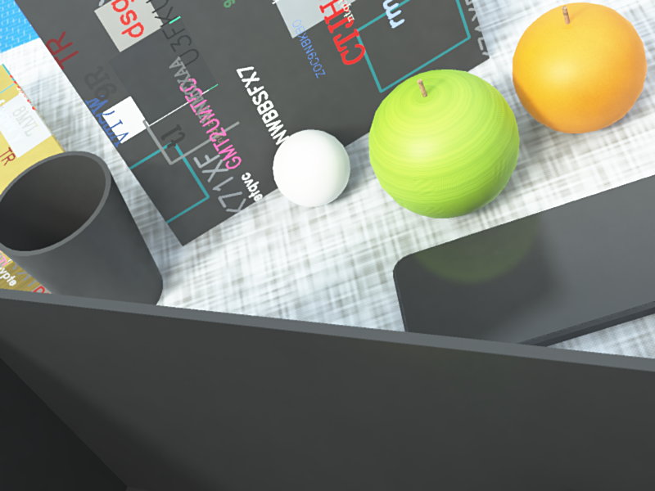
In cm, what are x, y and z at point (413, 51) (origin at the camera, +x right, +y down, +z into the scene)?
(4.9, -11.0, 65.3)

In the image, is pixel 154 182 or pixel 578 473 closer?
pixel 578 473

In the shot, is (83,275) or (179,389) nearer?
(179,389)

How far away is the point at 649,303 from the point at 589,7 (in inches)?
6.28

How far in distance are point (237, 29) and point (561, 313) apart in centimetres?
21.8

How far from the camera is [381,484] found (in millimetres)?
460

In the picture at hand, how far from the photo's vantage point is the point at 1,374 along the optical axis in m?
0.487

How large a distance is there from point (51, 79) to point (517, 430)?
1.769ft

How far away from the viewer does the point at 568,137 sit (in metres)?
0.622

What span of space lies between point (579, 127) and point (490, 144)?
5.8 cm

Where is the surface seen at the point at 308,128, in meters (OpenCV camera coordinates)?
(-0.011, -0.066, 0.655)

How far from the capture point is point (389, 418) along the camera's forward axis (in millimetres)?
408

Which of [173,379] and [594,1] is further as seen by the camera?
[594,1]

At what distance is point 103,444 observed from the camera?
53.2cm

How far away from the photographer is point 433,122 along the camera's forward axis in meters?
0.564

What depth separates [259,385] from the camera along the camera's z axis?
1.381 ft

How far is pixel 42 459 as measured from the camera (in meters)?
0.514
